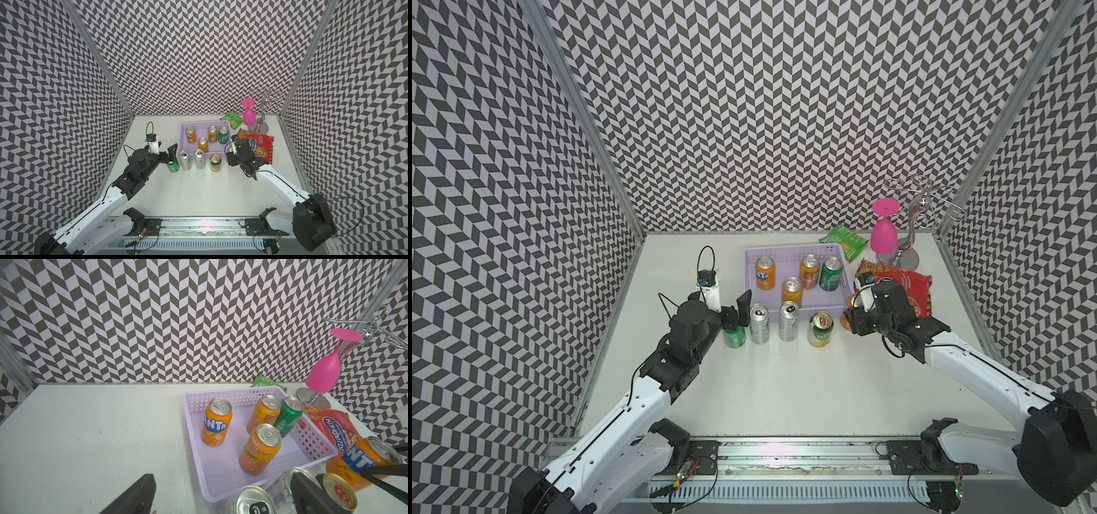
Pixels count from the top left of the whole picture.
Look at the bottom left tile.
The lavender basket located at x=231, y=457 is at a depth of 37 cm.
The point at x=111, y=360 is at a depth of 46 cm.
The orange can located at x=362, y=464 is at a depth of 27 cm.
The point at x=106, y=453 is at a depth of 32 cm.
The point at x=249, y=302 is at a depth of 46 cm.
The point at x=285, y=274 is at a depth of 44 cm.
